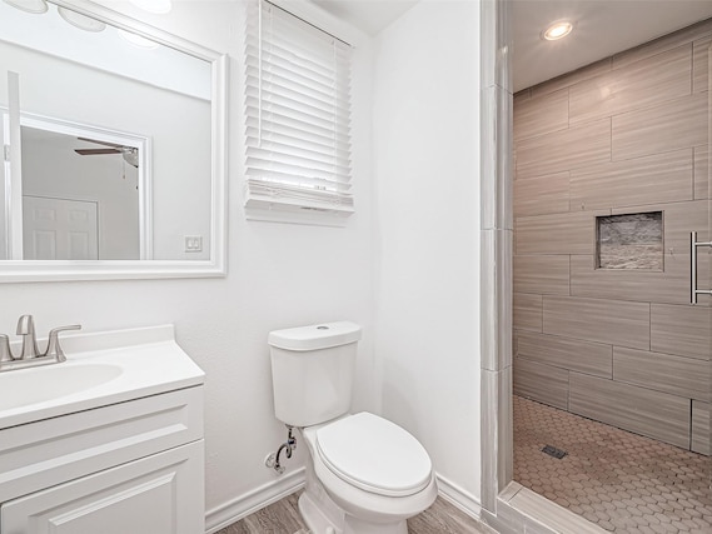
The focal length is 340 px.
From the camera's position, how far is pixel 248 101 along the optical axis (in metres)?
1.51

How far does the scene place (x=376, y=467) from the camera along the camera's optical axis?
1134 mm

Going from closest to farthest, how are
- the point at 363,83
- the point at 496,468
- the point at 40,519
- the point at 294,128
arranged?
the point at 40,519
the point at 496,468
the point at 294,128
the point at 363,83

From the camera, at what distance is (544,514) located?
4.39 ft

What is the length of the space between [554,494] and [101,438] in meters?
1.82

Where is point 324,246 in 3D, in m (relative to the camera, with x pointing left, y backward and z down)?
(0.17, -1.79, -0.11)

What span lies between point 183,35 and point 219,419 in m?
1.60

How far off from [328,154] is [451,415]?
1.44 meters

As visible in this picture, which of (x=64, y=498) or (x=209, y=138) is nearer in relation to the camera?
(x=64, y=498)

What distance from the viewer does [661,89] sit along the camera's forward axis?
6.42 feet

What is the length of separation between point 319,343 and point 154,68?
129cm

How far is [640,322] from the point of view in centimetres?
203

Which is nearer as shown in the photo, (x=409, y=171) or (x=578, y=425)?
(x=409, y=171)

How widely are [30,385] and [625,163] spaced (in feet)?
9.91

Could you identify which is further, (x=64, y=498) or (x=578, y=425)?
(x=578, y=425)

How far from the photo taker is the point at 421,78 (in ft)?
5.60

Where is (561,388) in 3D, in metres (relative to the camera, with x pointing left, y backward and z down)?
(-1.47, -2.39, 0.86)

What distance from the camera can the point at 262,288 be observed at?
1574 mm

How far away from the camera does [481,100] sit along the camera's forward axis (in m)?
1.43

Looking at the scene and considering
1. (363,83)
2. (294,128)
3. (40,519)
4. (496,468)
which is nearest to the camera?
(40,519)

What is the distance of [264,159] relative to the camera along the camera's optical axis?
1554 millimetres

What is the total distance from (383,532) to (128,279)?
1.28 m

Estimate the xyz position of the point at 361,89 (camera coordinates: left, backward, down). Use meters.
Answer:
(-0.03, -1.94, -1.03)
